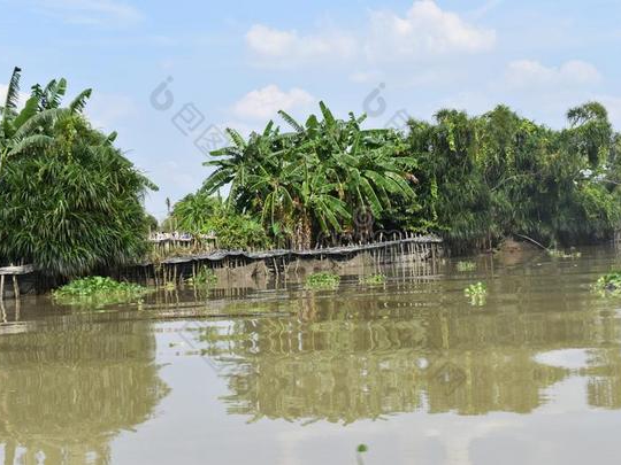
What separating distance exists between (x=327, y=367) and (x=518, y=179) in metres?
36.0

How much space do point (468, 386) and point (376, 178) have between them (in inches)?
998

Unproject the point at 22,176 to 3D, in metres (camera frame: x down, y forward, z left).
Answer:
(-1.40, 19.64, 7.16)

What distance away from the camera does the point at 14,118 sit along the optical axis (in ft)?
73.3

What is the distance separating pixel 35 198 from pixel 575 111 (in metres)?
31.2

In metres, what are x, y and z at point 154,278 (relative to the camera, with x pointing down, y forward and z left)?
(1.36, 23.34, 4.60)

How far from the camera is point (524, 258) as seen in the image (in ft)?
112

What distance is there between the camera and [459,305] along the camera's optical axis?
13108mm

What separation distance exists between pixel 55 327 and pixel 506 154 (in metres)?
31.7

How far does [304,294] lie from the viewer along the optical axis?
17546 mm

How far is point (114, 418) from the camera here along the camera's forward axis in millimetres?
6475

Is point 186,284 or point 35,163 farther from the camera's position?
point 186,284

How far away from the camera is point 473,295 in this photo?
14.8m

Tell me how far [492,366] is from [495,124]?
3299 centimetres

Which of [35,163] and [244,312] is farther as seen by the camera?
[35,163]

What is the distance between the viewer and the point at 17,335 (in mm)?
11868

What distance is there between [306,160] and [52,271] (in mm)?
13244

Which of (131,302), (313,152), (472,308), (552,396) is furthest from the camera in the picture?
(313,152)

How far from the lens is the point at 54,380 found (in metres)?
8.13

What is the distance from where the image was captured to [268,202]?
96.9 ft

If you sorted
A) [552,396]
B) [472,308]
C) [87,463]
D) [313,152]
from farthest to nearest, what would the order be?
[313,152]
[472,308]
[552,396]
[87,463]

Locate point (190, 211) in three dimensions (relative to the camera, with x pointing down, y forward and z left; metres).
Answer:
(-0.85, 32.52, 4.94)

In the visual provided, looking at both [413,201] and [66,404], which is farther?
[413,201]
